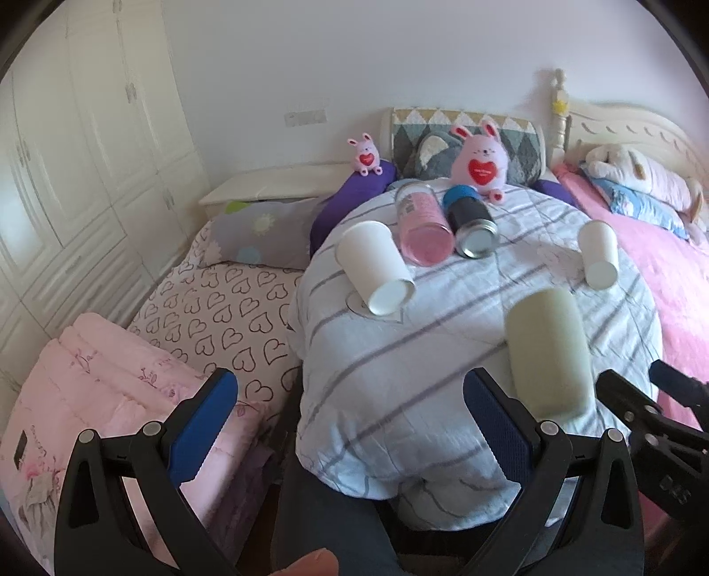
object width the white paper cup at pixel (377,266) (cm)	6
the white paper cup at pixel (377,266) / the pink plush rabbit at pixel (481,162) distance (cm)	34
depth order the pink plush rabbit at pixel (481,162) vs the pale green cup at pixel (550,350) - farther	pink plush rabbit
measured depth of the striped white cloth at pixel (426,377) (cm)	23
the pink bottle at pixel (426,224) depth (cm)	31
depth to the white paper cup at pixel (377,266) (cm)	27
